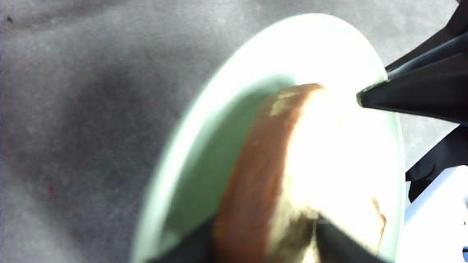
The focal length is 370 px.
In the camera on the hand, the bread near 292,166 is how much up or down from the gripper center line?
up: 28 millimeters

In the camera on the hand, the plate near 313,48 is how much up or down from the gripper center line?
up: 54 millimeters

lateral offset of the bread near 292,166 from the gripper fingers?
right: 7 millimeters

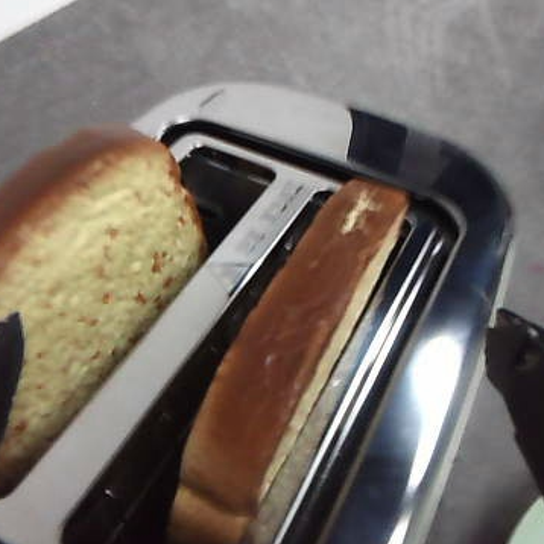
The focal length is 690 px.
lateral offset of the bread near 87,240 from the gripper fingers?
left: 50 millimeters

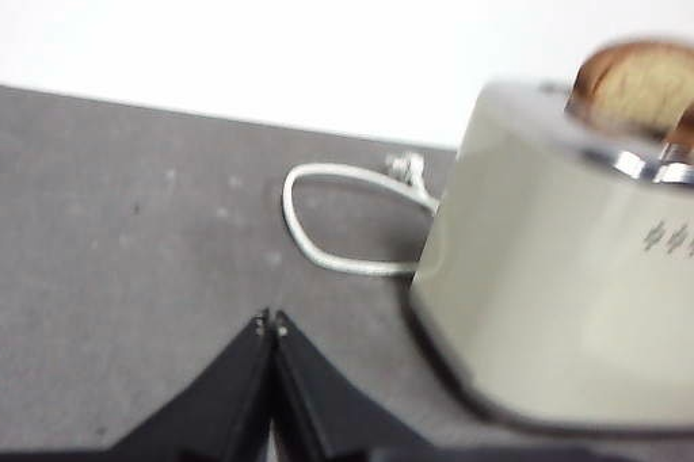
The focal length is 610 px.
lateral offset of the bread near 637,83 from the gripper fingers?
right: 230 millimeters

